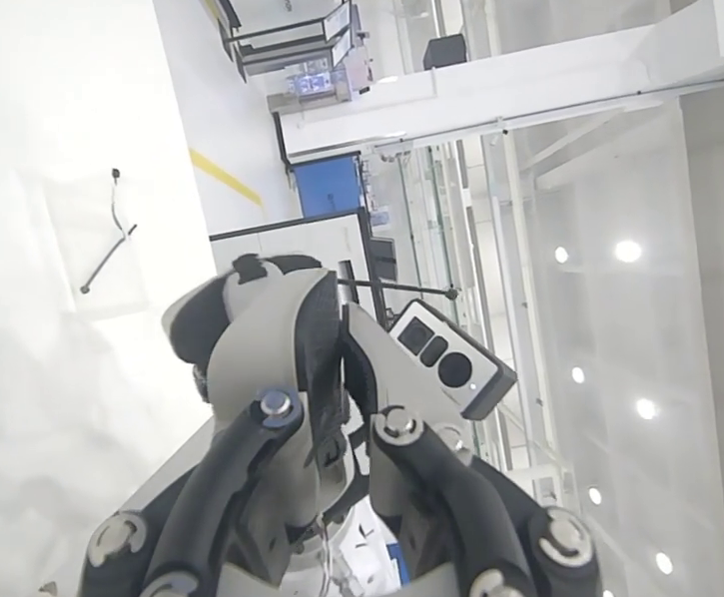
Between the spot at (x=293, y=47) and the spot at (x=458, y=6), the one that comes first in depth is the spot at (x=293, y=47).
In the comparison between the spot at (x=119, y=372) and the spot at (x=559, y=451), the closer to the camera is the spot at (x=119, y=372).
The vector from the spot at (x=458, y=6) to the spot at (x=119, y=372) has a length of 15.8 feet.
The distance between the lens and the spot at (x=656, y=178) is 11.4 feet.
